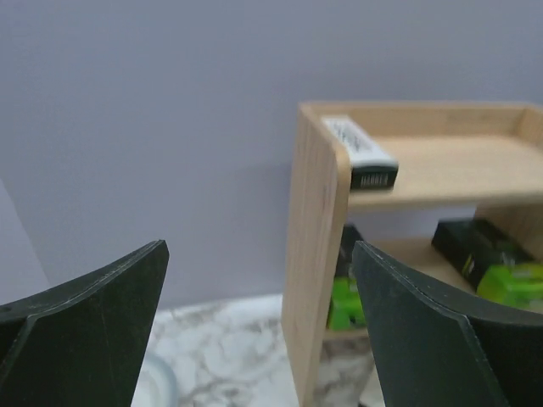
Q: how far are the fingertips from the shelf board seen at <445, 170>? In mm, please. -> 379 millimeters.
